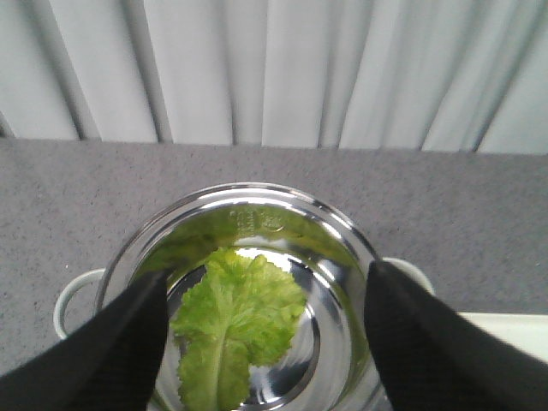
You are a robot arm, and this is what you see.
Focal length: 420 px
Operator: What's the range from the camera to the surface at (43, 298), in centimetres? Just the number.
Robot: 49
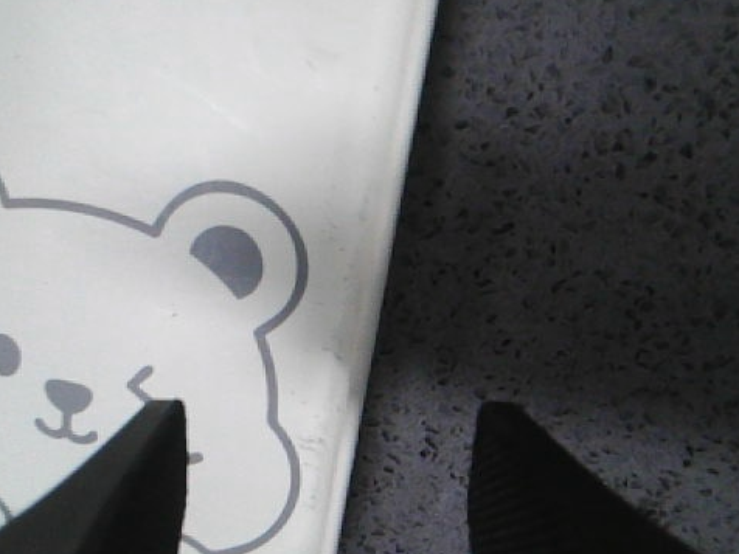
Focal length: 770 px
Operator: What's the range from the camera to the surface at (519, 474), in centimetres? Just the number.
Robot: 10
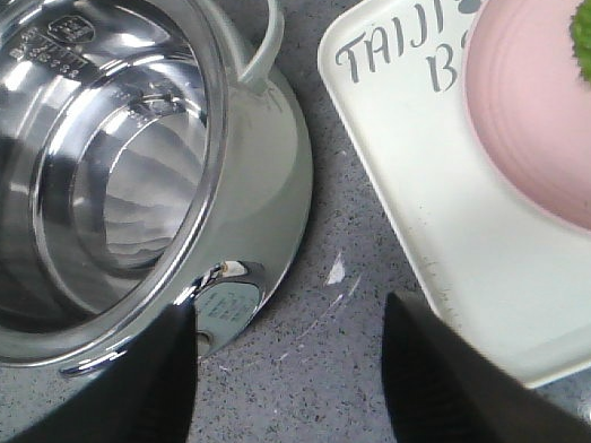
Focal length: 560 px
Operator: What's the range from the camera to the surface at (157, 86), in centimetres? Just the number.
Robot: 39
